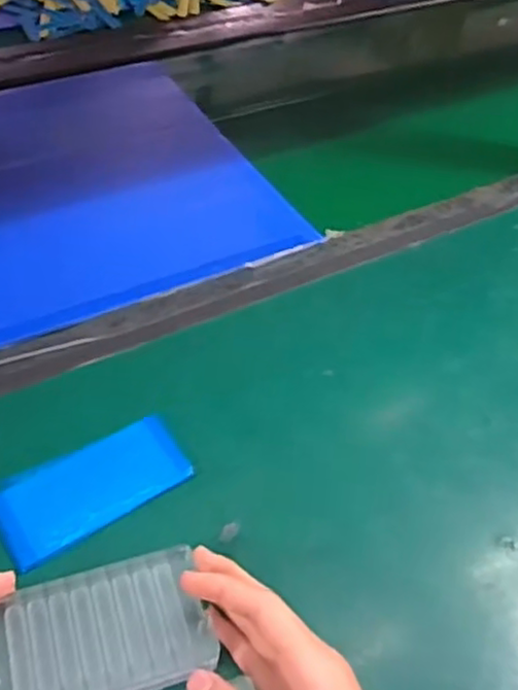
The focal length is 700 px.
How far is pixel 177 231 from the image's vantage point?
0.658 metres

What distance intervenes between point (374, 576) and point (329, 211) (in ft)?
2.017

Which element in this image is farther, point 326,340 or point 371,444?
point 326,340

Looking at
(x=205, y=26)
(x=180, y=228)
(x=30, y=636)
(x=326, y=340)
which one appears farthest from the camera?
(x=205, y=26)

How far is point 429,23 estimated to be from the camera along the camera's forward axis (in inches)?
54.46

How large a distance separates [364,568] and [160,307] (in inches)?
10.51

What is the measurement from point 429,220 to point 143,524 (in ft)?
1.363

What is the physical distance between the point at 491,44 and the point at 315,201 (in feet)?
2.303

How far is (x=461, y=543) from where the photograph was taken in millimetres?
463

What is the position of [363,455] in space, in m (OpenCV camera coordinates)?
(0.072, 0.077, 0.492)

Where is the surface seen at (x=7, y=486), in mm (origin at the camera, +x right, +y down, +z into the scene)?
(-163, 92, 455)

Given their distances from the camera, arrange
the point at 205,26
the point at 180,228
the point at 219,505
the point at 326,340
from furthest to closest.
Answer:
the point at 205,26 > the point at 180,228 > the point at 326,340 > the point at 219,505

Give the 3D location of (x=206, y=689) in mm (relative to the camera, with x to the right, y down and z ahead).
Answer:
(-26, 170, 352)

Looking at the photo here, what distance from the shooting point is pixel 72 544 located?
43.9cm

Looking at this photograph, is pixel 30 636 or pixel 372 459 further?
pixel 372 459

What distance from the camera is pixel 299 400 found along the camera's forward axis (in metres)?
0.537

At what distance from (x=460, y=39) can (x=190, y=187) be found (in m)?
0.947

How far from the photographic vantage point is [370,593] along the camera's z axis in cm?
43.9

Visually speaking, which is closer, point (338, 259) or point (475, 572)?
point (475, 572)

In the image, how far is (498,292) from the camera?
2.046 feet

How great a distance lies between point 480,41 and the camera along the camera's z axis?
1389 millimetres

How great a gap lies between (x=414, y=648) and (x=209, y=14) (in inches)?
34.67

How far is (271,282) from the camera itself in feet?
2.016
